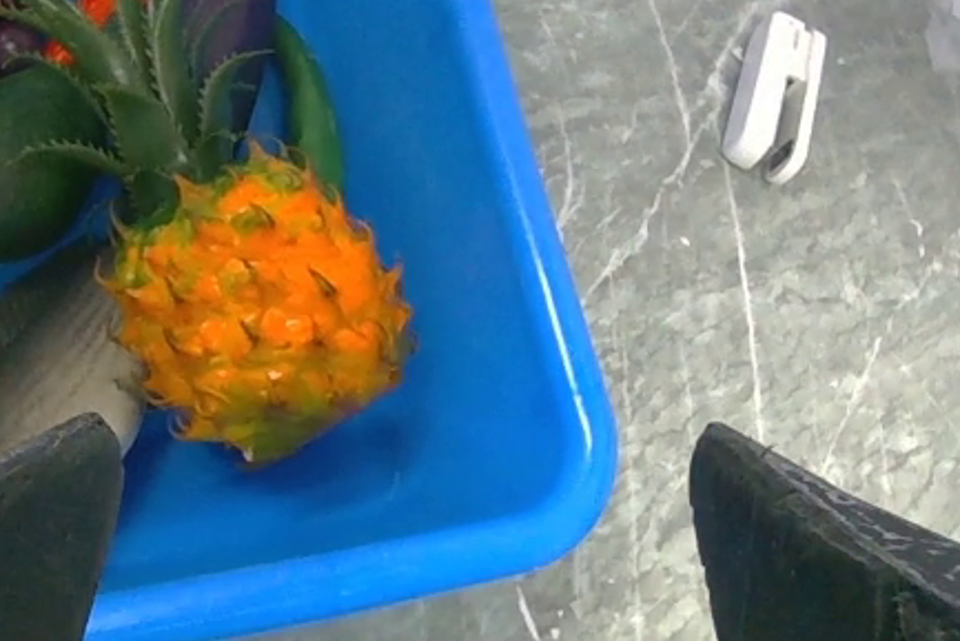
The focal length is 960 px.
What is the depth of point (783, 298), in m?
0.512
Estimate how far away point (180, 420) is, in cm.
34.3
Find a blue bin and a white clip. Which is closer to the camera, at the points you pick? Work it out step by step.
Blue bin: pixel (451, 489), depth: about 37.1 cm
White clip: pixel (783, 60), depth: about 53.6 cm
Comparison: 37.1 < 53.6
Closer to the camera: blue bin
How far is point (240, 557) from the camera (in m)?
0.373
